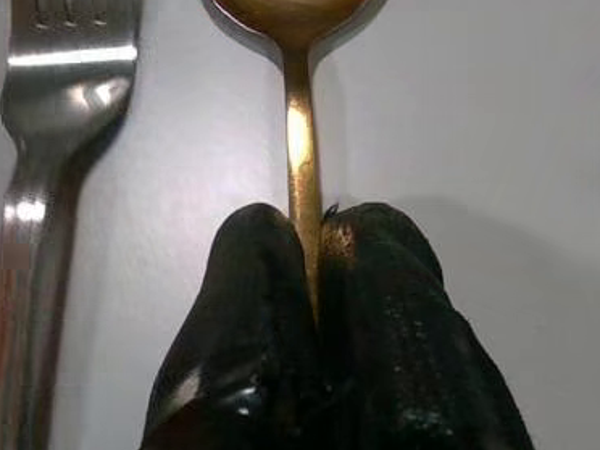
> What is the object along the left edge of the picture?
A silver fork
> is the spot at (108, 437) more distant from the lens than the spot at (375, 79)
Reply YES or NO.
NO
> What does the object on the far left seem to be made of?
It seems to be made of shiny metal.
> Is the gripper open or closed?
The gripper looks closed, with its two dark fingers close together.
